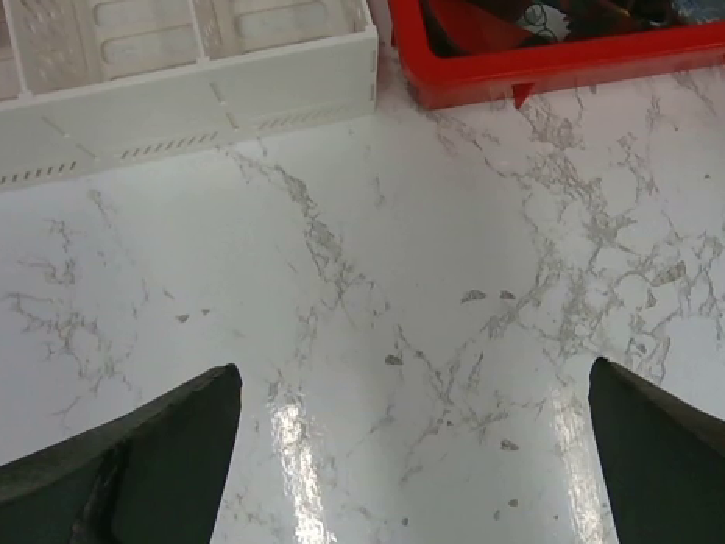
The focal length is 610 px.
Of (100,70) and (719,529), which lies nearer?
(719,529)

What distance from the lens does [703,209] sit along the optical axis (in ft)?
1.236

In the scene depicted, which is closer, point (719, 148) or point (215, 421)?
point (215, 421)

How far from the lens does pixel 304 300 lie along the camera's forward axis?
0.368 m

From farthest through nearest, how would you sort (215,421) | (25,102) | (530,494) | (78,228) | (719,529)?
(78,228), (530,494), (25,102), (215,421), (719,529)

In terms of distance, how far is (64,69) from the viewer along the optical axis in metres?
0.351

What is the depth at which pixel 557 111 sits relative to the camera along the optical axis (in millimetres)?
386

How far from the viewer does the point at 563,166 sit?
0.381 metres

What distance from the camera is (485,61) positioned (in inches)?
12.13

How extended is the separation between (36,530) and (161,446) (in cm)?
3.3

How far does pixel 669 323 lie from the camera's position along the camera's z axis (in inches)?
14.41

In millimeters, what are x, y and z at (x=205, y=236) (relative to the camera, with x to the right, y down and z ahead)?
(-92, -21, 373)

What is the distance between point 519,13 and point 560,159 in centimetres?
9.2

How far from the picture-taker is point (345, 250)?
372mm

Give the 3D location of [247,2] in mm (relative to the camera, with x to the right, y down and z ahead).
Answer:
(-70, -165, 390)

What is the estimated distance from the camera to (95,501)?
86mm

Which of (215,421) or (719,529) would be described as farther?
(215,421)

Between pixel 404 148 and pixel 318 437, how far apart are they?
0.182 metres

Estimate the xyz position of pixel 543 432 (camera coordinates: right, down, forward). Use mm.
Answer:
(109, 97, 356)

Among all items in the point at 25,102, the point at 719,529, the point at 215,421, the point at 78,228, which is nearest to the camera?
the point at 719,529

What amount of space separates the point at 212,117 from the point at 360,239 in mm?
106

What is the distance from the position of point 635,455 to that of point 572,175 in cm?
29.6

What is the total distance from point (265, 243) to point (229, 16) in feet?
0.468
